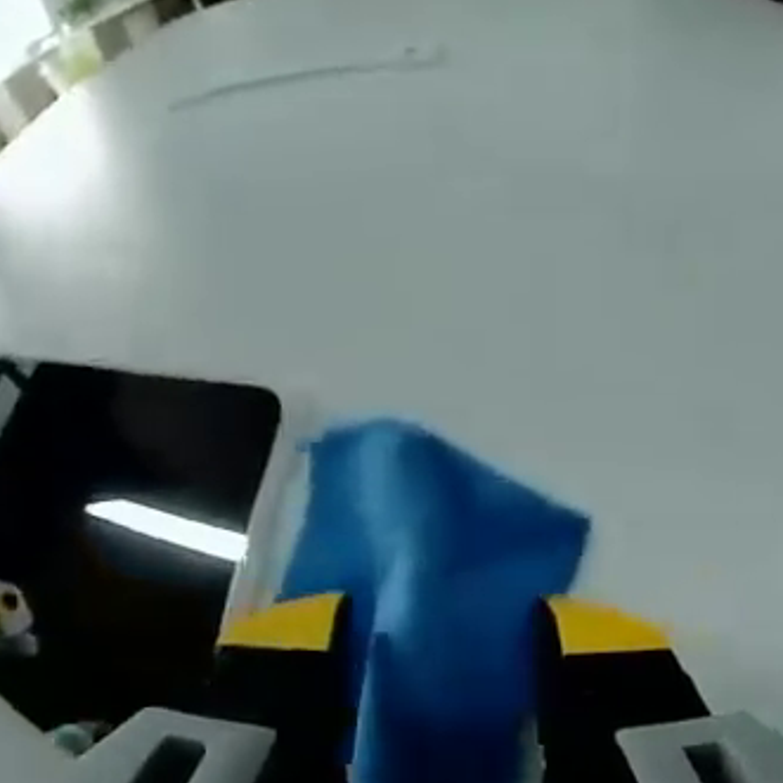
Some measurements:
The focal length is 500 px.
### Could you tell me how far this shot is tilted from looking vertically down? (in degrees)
34°

